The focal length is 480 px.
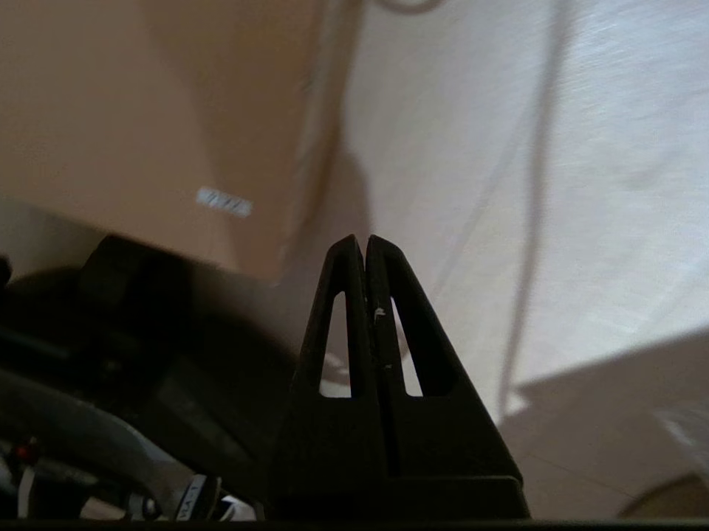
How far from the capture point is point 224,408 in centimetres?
42.5

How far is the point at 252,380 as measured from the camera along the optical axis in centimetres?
55.5

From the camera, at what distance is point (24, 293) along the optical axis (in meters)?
0.417

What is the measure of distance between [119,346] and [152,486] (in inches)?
4.70

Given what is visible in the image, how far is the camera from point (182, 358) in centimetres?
41.7

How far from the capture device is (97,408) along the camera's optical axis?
13.73 inches

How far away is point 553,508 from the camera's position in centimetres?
68.6

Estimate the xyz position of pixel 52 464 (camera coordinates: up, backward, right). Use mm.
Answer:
(-171, -388, -260)

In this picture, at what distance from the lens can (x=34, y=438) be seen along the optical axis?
378 millimetres

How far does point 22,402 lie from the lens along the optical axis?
0.361 meters

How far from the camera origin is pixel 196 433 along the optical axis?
0.387 meters

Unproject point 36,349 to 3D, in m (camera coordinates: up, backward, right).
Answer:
(-0.068, -0.366, -0.258)

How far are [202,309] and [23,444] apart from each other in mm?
273

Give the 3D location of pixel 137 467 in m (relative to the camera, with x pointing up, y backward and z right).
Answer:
(-0.162, -0.369, -0.175)
